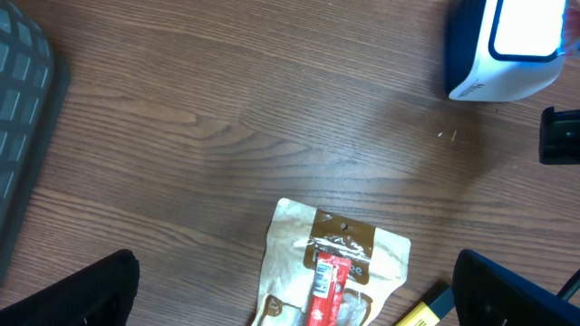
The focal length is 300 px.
Say how far the tool tip is from the packet located at (309, 231). (in meters) Answer in a sentence.
=> The straight-line distance between the gripper tips and the packet located at (309, 231) is 0.224 m.
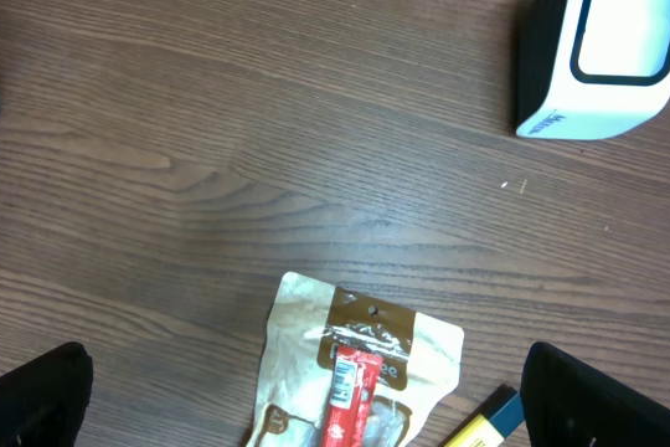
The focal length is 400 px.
Say how far the tool tip is from the yellow highlighter. (in meters) Answer in a sentence.
=> The straight-line distance between the gripper tips and the yellow highlighter is 0.292 m.
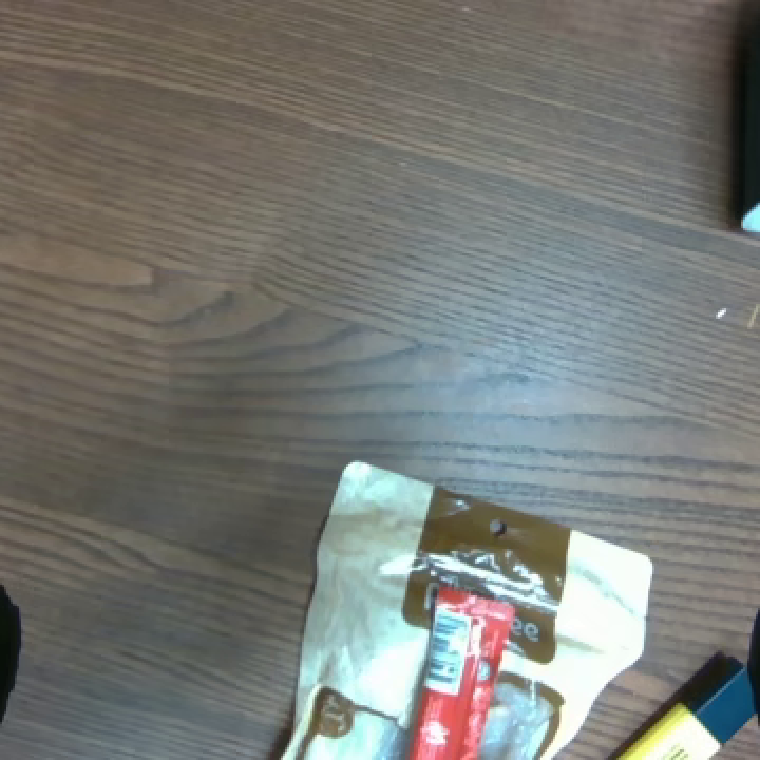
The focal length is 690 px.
Say how far the tool tip is from the snack bag located at (416, 539). (in meters) Answer in a sentence.
=> The straight-line distance between the gripper tips and the snack bag located at (416, 539) is 0.224 m.
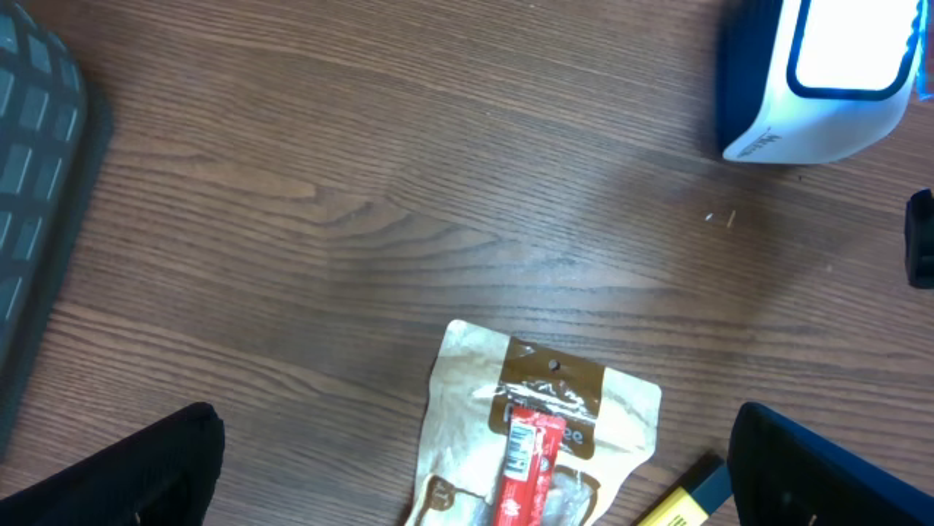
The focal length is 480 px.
Say how far the tool tip is from the packet located at (498, 373). (in meters) Answer in a sentence.
=> The straight-line distance between the gripper tips and the packet located at (498, 373) is 0.224 m.
